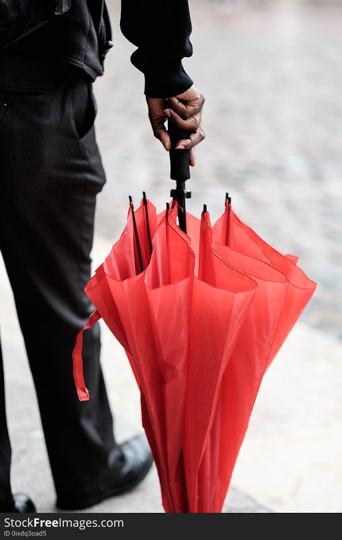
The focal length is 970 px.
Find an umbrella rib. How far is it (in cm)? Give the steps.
Location: (136, 234)
Edges: (129, 195), (142, 271)
Apparent span = √((142 − 129)² + (271 − 195)²) = 77 px
Physical span ≈ 12.4 cm
Depth = focal length × physical span / apparent span = 970 × 12.4 / 77 = 156.2 cm
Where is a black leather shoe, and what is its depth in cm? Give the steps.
Location: (118, 472)
Edges: (62, 509), (149, 446)
Apparent span = √((149 − 62)² + (509 − 446)²) = 107 px
Physical span ≈ 21.4 cm
Depth = focal length × physical span / apparent span = 970 × 21.4 / 107 = 194.0 cm
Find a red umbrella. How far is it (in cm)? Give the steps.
Location: (194, 335)
Edges: (178, 135), (197, 511)
Apparent span = √((197 − 178)² + (511 − 135)²) = 376 px
Physical span ≈ 57.0 cm
Depth = focal length × physical span / apparent span = 970 × 57.0 / 376 = 147.0 cm
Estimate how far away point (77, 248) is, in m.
1.705
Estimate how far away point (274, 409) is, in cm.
224.0
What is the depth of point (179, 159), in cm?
153.5
